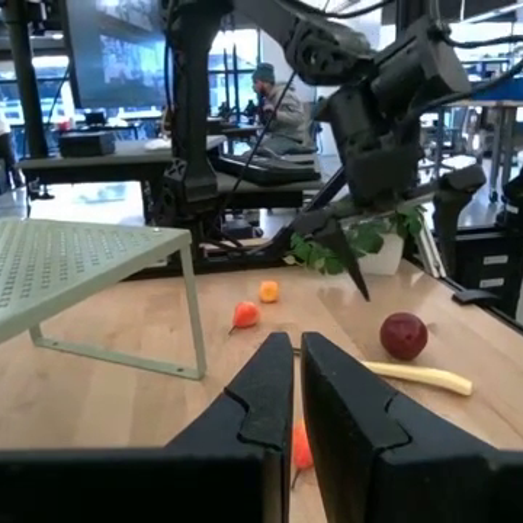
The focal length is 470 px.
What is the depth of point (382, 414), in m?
0.067
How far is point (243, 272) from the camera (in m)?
0.758
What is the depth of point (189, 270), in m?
0.428
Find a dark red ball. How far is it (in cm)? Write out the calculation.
Pixel: (404, 331)
Endpoints: (387, 318), (421, 352)
Span in pixels = √((421 − 387)² + (352 − 318)²) = 48 px
Actual span ≈ 4.6 cm
Depth = focal length × actual span / span in pixels = 470 × 4.6 / 48 = 45.0 cm
